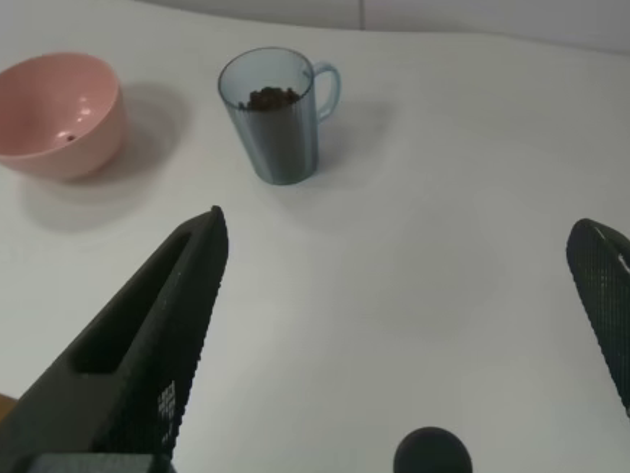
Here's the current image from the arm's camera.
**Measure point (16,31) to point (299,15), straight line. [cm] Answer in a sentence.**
Point (16,31) and point (299,15) sit about 38.9cm from each other.

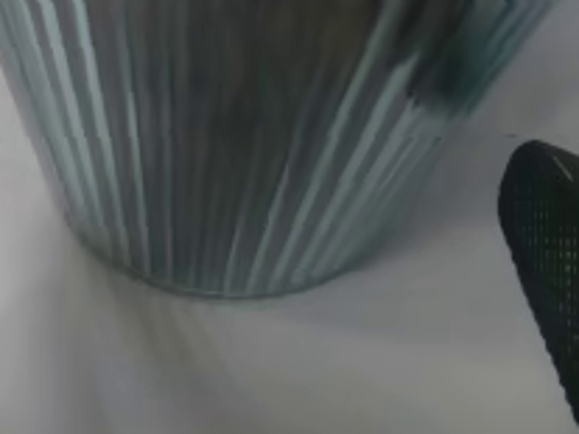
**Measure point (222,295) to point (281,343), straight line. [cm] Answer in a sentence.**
Point (222,295) and point (281,343) sit about 1.3cm from each other.

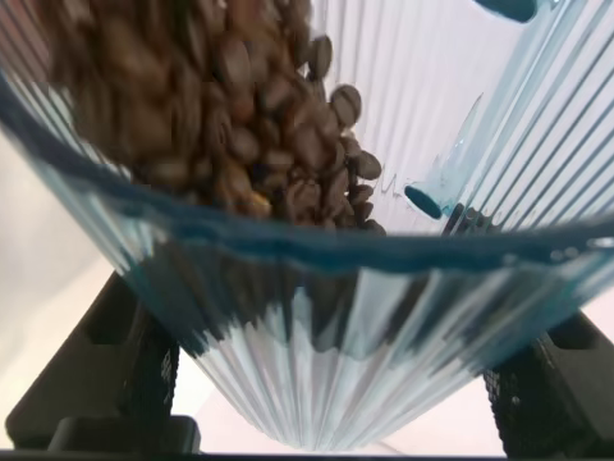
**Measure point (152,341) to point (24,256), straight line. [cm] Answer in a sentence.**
Point (152,341) and point (24,256) sit about 15.8cm from each other.

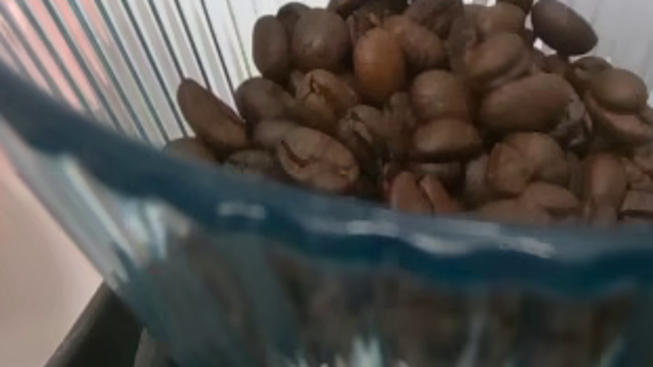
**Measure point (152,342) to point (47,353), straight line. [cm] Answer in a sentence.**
Point (152,342) and point (47,353) sit about 14.9cm from each other.

